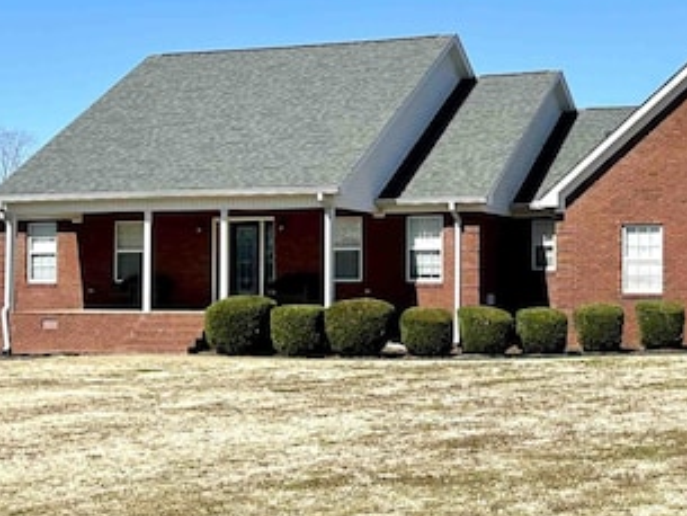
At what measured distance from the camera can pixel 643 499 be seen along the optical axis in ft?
26.8

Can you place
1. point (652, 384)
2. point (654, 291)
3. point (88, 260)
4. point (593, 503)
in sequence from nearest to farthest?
point (593, 503) → point (652, 384) → point (654, 291) → point (88, 260)

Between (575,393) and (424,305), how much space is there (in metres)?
11.4

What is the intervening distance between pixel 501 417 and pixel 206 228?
16.5 metres

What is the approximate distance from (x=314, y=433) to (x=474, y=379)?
231 inches

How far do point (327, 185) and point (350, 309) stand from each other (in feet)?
10.5

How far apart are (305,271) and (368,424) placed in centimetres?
1487

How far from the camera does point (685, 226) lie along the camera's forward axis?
24.0m

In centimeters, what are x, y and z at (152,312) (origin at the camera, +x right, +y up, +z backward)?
(-410, -117, -2599)

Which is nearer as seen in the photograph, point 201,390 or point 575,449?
point 575,449

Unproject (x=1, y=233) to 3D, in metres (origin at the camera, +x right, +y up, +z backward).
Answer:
(-8.43, 0.60, -30.22)

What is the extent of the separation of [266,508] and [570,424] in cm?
479

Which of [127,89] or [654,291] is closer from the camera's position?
[654,291]

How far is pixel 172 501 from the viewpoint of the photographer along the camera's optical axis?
8.72m

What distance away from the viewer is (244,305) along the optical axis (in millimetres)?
23836

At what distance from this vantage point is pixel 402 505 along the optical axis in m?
8.30

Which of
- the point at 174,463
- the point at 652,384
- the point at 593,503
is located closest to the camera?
the point at 593,503

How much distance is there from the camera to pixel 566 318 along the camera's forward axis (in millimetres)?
22494

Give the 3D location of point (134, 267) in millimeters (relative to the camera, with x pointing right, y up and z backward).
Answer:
(-5035, -227, -29235)

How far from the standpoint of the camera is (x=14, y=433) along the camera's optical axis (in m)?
12.8

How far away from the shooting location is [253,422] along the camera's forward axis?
13187 millimetres

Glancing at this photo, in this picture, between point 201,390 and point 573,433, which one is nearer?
point 573,433

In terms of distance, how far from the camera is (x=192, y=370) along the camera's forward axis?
20571 millimetres
